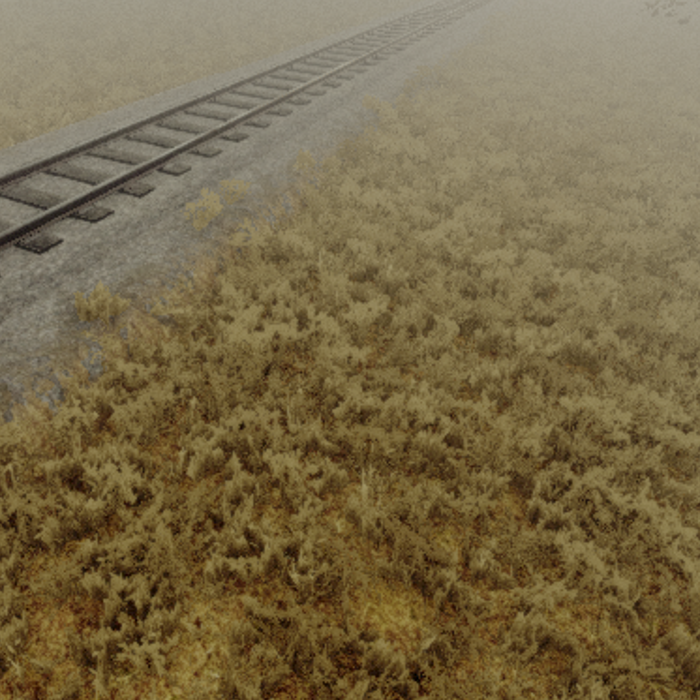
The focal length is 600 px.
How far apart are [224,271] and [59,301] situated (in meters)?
2.39

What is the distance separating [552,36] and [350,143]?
20.7 m

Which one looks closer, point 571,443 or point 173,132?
point 571,443

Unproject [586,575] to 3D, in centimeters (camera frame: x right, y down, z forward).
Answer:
(178, 170, 510)

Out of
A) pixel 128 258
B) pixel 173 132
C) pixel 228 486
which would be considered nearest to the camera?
pixel 228 486

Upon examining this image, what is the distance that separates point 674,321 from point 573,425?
7.92 feet

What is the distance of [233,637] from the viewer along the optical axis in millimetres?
4592

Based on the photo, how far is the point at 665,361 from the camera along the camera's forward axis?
7293mm

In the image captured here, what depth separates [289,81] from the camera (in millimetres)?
15811

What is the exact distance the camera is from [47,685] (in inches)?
164

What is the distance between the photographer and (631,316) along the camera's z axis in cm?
806

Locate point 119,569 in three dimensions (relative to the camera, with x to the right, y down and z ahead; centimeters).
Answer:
(-188, 175, 480)

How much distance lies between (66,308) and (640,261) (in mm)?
8366

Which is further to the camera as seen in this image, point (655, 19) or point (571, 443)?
point (655, 19)

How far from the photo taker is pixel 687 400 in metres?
7.33

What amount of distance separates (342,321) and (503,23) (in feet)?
94.1

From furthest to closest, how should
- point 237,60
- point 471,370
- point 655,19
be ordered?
1. point 655,19
2. point 237,60
3. point 471,370

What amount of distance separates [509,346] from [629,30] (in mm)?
28971

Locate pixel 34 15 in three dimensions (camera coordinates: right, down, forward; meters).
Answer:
(-13.58, -14.44, 23.21)

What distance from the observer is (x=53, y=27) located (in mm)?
20181

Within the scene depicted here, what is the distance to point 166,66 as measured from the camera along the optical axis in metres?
16.9

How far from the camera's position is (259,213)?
959cm
